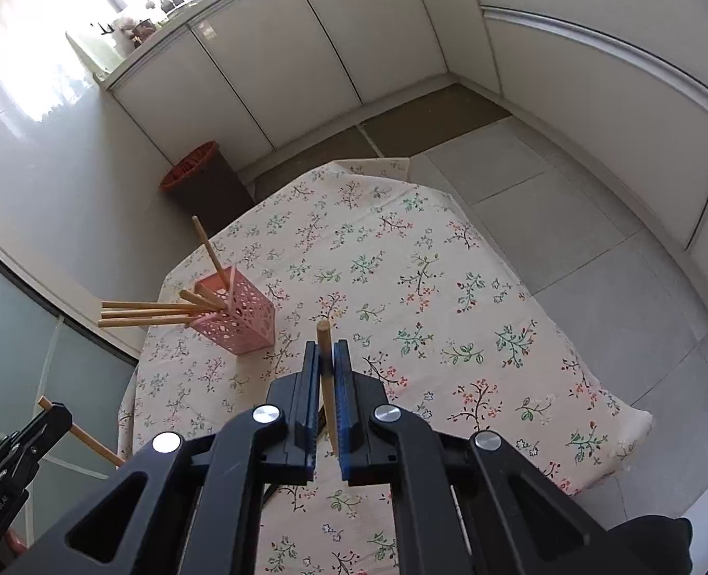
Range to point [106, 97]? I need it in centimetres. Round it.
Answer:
76cm
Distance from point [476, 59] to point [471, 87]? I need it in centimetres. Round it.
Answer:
24cm
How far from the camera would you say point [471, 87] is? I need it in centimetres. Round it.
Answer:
104cm
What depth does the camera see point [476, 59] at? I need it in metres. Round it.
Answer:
0.81m
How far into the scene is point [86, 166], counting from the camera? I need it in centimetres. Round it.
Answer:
64cm
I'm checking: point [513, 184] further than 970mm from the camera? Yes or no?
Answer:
no
